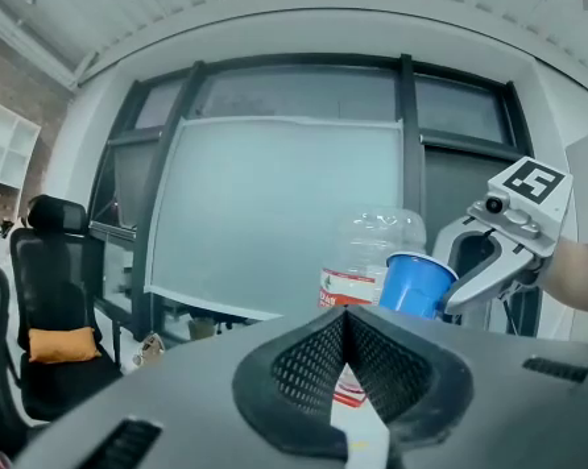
[request] Would you say the point at x=205, y=269 or the point at x=313, y=286 is farther from the camera?
[reply] The point at x=205, y=269
[request] In terms of depth, which comes first from the camera: the point at x=365, y=53 or the point at x=376, y=215?
[reply] The point at x=376, y=215
[request] Can you tell how far the point at x=179, y=278 is from the camera, in centimetres? Round it.
[reply] Approx. 129 cm
[request] Determine whether the point at x=331, y=41 or the point at x=376, y=299 is closer to the camera.
[reply] The point at x=376, y=299
[request] Checking: how far is the point at x=331, y=41 from the point at x=313, y=286, in centimetres? Round it.
[reply] Approx. 161 cm
[request] I need the actual distance from the point at x=179, y=278 to the point at x=376, y=299, not the on-screen one. Measure in centimetres. Round it.
[reply] Approx. 132 cm
[request] How far is the point at x=365, y=53 to the point at x=376, y=215, in centimetres? Round it.
[reply] Approx. 143 cm
